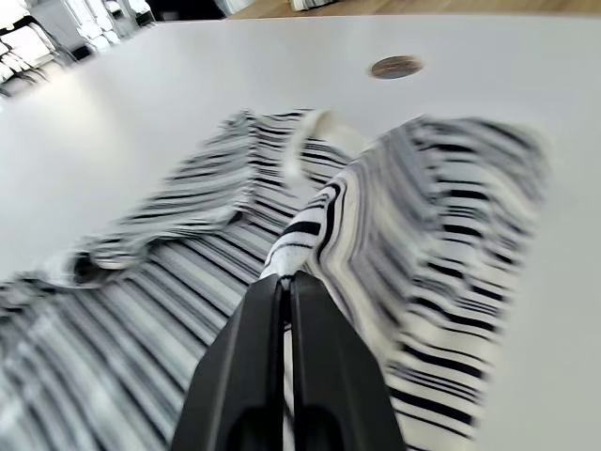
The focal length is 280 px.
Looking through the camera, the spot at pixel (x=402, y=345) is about 13 centimeters away.
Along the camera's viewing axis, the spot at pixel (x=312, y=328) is 7 centimeters out.
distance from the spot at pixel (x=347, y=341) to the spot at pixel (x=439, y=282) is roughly 10 centimeters
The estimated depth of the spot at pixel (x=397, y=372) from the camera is 12 centimeters.
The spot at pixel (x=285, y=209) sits 19 centimeters from the camera.
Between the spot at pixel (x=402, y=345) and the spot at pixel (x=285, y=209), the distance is 11 centimeters.
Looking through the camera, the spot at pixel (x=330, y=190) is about 15 centimeters away.
